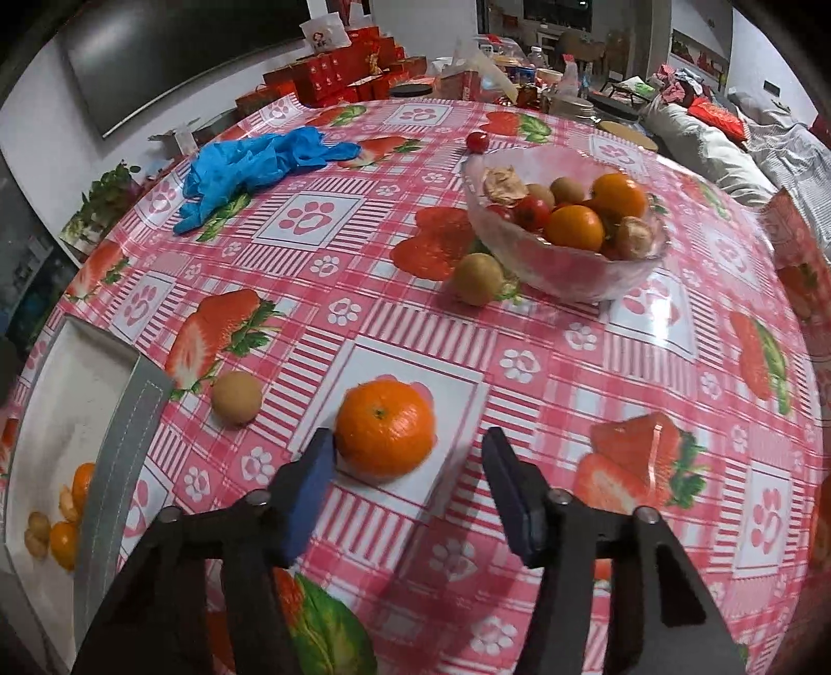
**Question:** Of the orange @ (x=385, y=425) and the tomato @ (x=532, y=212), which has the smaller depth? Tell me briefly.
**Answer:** Weighing the orange @ (x=385, y=425) against the tomato @ (x=532, y=212) for camera distance, the nearer is the orange.

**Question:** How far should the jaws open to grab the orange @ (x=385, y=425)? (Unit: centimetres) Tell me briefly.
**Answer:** For the orange @ (x=385, y=425), the width is 3.7 centimetres.

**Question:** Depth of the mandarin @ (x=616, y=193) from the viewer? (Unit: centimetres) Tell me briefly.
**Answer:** The distance between the lens and the mandarin @ (x=616, y=193) is 14.0 centimetres.

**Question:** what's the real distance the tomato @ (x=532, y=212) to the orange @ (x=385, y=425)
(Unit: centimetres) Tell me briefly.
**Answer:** Going straight from the tomato @ (x=532, y=212) to the orange @ (x=385, y=425) covers 13.5 centimetres.

